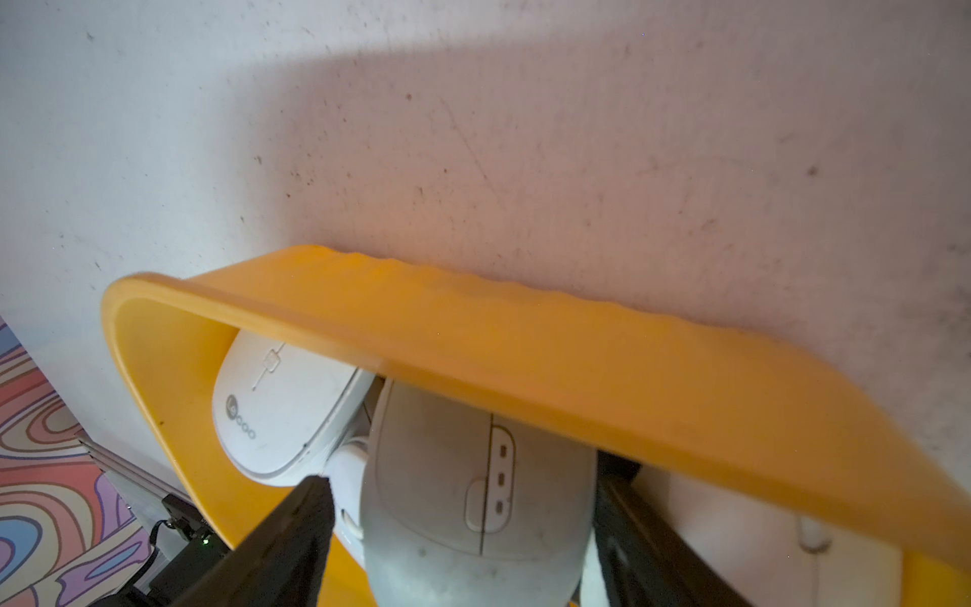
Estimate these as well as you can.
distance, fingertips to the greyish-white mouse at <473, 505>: 1 cm
